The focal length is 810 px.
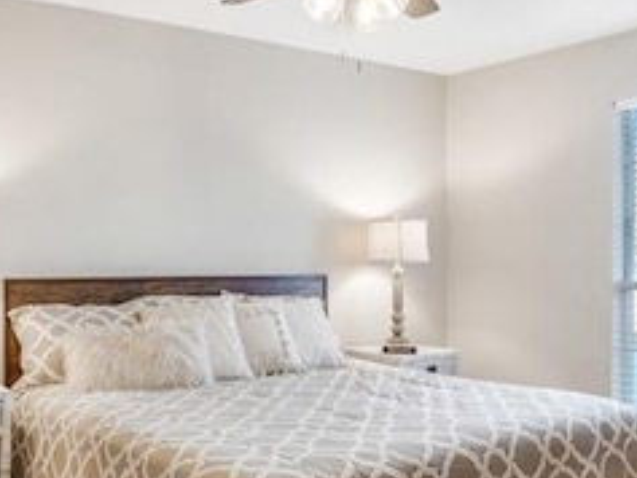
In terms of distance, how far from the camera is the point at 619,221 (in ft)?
15.5

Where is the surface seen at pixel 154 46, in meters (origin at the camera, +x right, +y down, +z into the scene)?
(-0.90, -1.04, 4.37)

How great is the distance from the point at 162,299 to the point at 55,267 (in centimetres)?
56

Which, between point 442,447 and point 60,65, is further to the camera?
point 60,65

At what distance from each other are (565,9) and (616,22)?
439 millimetres

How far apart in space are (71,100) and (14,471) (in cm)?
184

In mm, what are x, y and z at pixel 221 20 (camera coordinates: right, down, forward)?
(-530, -1175, 4365)

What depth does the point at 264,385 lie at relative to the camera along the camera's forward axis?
3.63m

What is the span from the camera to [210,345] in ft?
12.4

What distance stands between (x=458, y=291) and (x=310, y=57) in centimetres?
189

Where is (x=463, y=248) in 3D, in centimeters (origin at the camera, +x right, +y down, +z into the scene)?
(98, 7, 560)

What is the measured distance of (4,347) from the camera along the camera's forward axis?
151 inches

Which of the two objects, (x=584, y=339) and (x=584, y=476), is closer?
(x=584, y=476)

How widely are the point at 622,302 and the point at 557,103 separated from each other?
1.25 metres

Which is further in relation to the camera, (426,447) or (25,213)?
(25,213)

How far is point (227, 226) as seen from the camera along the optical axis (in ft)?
15.2

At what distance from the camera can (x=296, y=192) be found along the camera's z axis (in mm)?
4960

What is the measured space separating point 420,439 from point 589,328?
8.06 feet

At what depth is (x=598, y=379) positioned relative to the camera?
4738mm

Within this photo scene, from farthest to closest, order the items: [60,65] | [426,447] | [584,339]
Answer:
[584,339] → [60,65] → [426,447]

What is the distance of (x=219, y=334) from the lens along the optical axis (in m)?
3.86

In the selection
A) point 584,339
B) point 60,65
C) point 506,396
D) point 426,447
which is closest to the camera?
point 426,447

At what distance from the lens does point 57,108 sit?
4.05m
